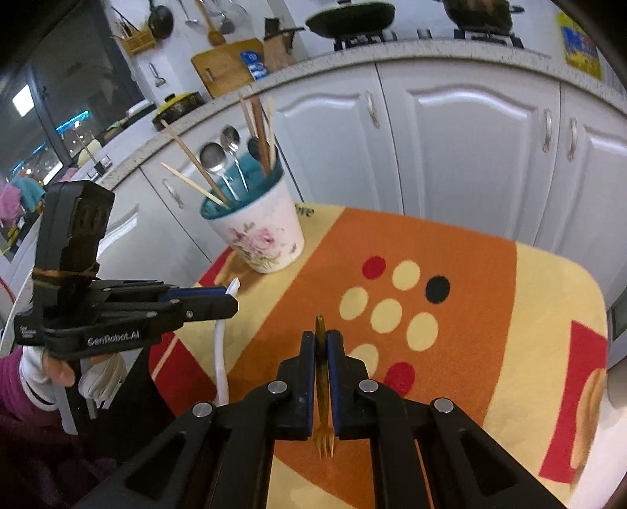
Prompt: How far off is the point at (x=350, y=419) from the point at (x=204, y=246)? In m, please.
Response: 0.767m

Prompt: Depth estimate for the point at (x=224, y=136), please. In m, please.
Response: 0.280m

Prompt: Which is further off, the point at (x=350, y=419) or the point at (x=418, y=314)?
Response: The point at (x=418, y=314)

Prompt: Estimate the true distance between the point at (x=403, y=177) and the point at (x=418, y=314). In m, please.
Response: 0.556m

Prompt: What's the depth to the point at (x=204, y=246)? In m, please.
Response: 0.722m

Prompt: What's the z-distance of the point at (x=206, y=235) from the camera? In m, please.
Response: 0.713m

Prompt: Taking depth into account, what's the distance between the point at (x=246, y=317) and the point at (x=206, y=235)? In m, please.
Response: 0.527m

